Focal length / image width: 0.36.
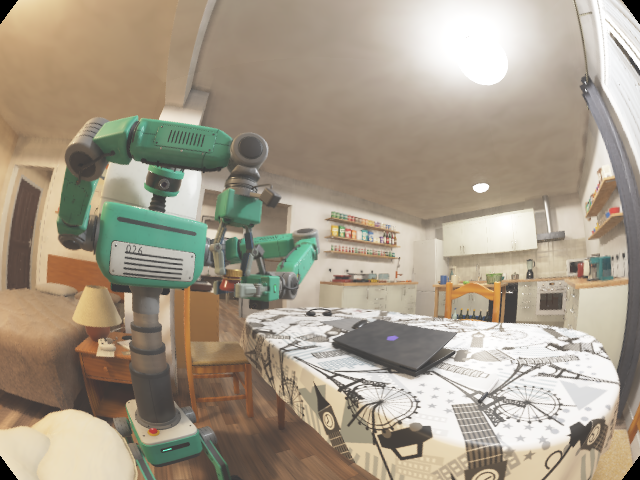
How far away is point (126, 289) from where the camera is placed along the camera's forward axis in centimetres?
65.3

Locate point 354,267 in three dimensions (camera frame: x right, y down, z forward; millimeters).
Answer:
(621, 495, 4135)

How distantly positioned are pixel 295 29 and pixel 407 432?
1871 mm

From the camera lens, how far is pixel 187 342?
107.2 cm

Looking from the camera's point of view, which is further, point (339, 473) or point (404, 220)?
point (404, 220)

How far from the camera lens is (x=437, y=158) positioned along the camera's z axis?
2601 millimetres

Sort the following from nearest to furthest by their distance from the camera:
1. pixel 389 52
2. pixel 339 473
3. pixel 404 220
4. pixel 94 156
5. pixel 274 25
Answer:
pixel 94 156 < pixel 339 473 < pixel 274 25 < pixel 389 52 < pixel 404 220

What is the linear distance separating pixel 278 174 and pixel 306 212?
2.462 ft

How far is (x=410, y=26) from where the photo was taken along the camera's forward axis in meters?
0.94

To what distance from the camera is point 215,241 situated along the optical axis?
1.182ft

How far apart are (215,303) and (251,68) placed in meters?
2.07

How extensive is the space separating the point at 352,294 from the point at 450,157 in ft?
7.67

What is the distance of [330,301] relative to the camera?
133.83 inches

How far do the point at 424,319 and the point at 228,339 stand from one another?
2.71 metres

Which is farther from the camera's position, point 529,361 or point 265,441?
point 265,441

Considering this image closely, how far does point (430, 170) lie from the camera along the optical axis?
9.709 ft

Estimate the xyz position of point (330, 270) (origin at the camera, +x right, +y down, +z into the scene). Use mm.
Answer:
(172, 501, 3794)

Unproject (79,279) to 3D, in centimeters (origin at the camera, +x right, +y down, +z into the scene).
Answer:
(-292.5, 48.0, 170.7)

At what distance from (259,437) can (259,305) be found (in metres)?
1.18

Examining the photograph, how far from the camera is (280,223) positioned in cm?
525.3

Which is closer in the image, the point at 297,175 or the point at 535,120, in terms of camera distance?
the point at 535,120

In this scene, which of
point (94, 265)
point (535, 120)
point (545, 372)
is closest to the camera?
point (545, 372)

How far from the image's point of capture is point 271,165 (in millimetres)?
3141
